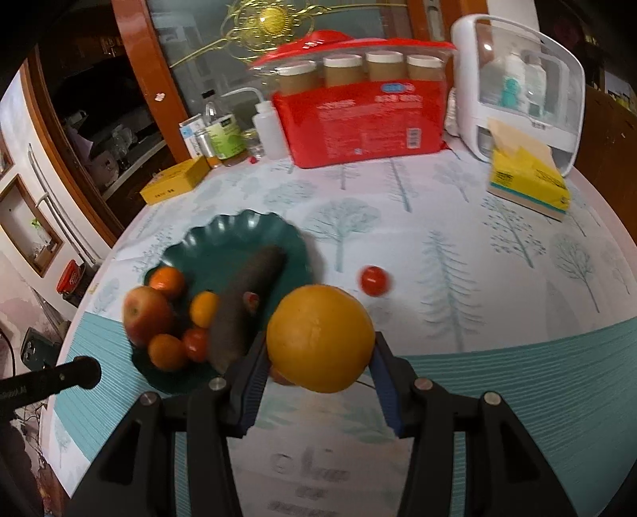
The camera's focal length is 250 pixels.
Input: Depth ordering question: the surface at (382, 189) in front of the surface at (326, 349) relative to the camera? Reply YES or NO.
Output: NO
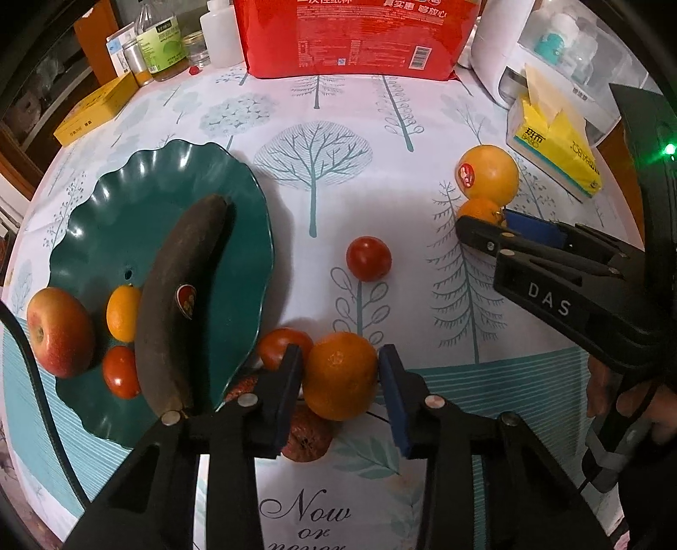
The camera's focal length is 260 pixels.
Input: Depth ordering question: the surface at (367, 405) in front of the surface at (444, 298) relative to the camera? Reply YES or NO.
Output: YES
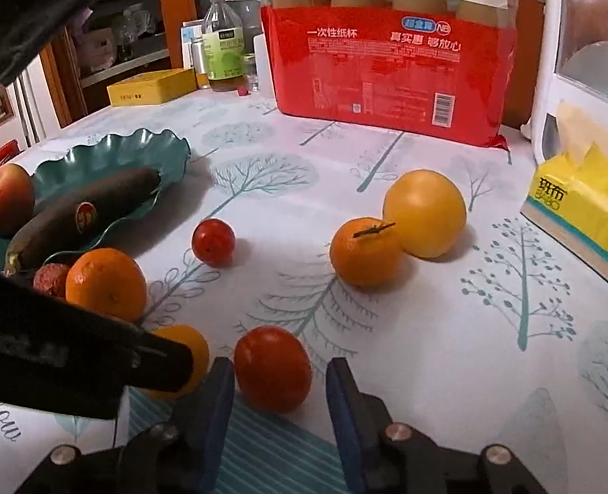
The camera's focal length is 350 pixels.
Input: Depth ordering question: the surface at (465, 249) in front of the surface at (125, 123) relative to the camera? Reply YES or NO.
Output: YES
